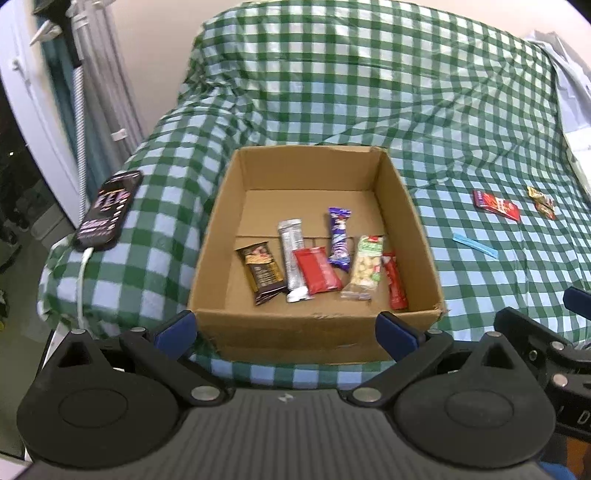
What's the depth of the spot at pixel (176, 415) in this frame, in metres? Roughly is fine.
0.05m.
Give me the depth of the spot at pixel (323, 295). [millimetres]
384mm.
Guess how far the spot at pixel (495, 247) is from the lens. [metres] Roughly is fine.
0.45m.
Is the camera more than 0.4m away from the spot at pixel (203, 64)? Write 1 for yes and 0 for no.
1
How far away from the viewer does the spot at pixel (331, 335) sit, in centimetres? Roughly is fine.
29cm.
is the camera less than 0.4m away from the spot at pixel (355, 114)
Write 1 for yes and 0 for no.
0
